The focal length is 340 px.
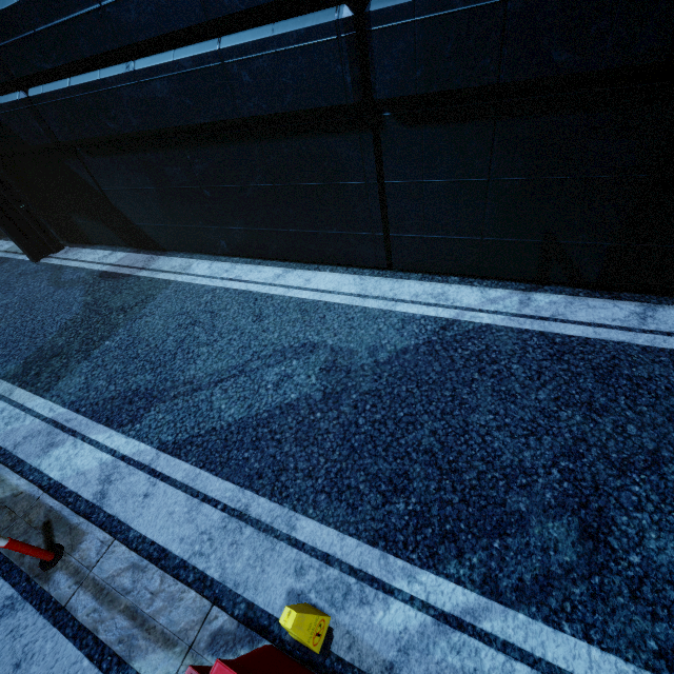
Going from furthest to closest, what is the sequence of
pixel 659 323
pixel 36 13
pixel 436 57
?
pixel 36 13 → pixel 659 323 → pixel 436 57

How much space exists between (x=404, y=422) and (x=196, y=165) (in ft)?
16.7

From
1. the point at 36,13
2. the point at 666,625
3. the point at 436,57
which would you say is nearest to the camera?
the point at 666,625

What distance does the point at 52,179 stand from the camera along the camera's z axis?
24.0 ft

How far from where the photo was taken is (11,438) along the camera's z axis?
442cm

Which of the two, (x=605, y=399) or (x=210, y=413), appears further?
(x=210, y=413)

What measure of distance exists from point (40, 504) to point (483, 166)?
6071 millimetres

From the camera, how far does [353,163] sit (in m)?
4.35

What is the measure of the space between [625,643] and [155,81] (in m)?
7.13

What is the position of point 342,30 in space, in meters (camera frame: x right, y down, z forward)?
(0.06, -2.95, 3.24)

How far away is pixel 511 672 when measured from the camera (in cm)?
212

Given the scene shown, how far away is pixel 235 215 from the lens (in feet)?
19.2

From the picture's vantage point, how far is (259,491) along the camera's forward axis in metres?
3.26

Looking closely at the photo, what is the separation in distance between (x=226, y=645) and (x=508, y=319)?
165 inches

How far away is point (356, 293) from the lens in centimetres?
513

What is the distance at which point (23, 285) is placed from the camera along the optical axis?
769cm

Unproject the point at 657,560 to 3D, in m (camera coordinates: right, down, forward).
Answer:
(2.25, 1.57, 2.36)

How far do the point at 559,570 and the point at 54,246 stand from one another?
11518 mm

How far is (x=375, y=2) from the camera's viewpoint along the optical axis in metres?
3.04

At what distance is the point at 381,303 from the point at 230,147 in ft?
10.4

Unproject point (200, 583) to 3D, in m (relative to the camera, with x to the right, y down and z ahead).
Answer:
(-1.14, 2.07, 2.83)

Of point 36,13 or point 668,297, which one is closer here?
point 668,297

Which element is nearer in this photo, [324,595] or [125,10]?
[324,595]
